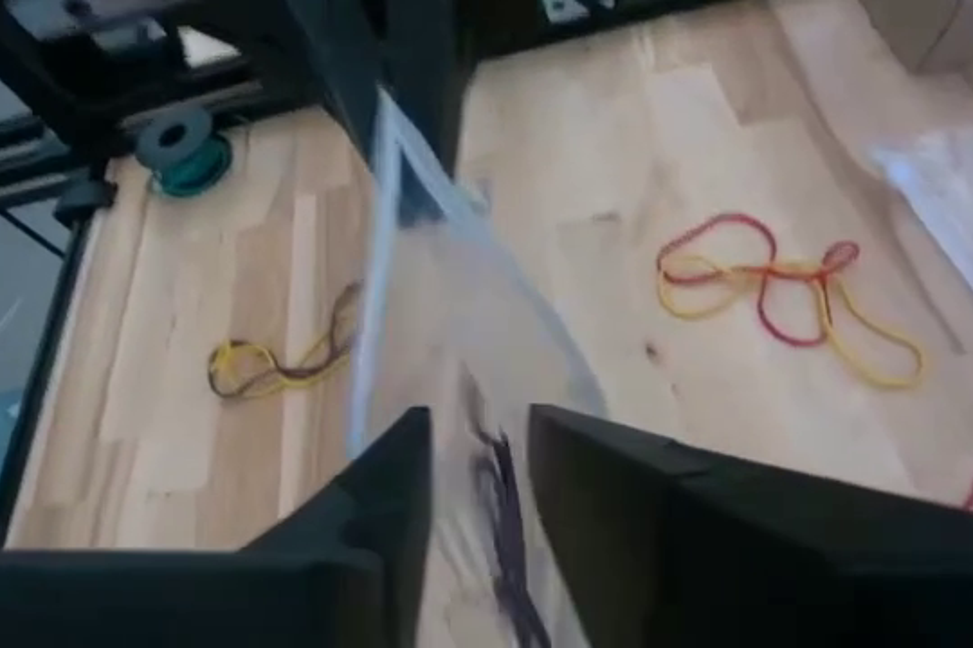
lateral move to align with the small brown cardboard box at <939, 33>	right: 0.290 m
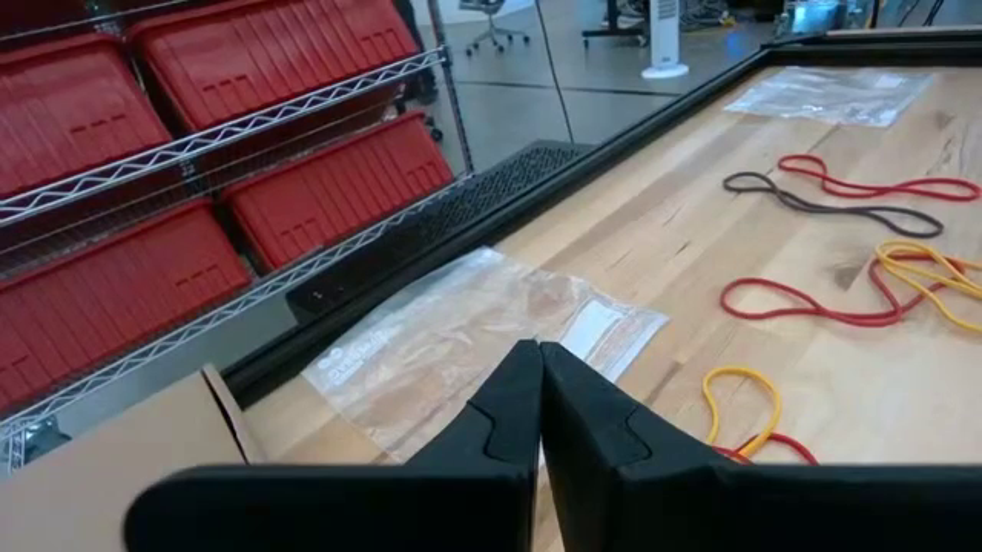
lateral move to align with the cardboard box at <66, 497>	left: 0.183 m
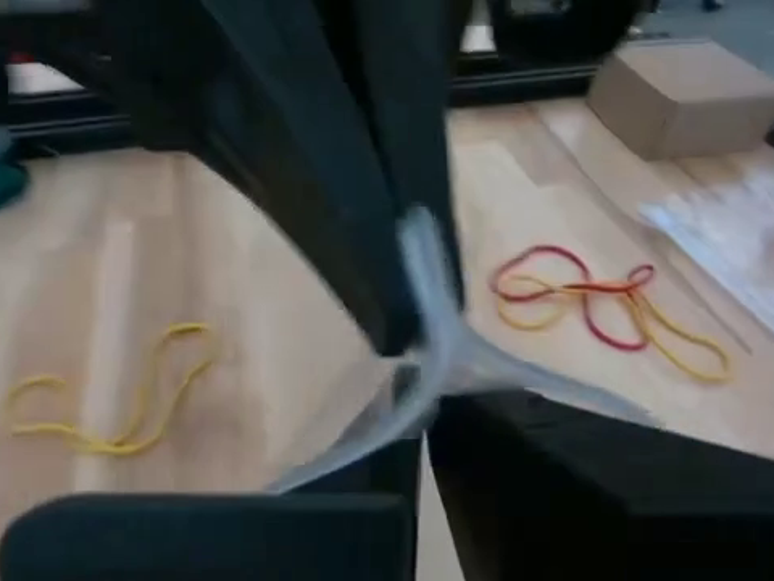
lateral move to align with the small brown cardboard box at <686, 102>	right: 0.227 m
